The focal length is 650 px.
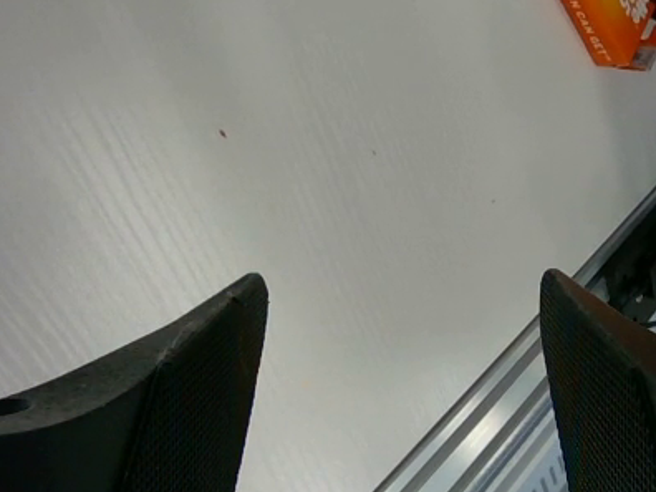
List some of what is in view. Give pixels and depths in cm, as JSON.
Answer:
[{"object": "aluminium rail", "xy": [527, 418], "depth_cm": 42.8}]

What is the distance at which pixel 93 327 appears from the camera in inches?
10.13

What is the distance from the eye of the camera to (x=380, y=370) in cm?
34.6

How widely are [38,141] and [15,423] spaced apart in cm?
18.7

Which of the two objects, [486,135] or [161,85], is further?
[486,135]

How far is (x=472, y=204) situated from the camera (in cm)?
37.3

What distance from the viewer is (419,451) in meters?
0.372

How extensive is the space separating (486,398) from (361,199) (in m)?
0.162

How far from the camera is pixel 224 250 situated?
0.935 feet

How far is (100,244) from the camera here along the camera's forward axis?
25.5 centimetres

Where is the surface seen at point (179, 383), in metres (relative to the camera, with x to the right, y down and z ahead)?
(-0.021, 0.020, 0.098)

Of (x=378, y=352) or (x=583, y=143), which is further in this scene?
(x=583, y=143)

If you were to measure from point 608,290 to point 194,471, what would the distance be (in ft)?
1.397

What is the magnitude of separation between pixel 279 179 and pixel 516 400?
0.230 metres

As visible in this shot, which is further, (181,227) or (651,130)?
(651,130)

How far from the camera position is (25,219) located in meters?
0.239

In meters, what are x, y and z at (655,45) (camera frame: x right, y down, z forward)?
(0.231, -0.141, 0.426)

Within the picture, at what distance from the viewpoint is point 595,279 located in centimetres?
45.6
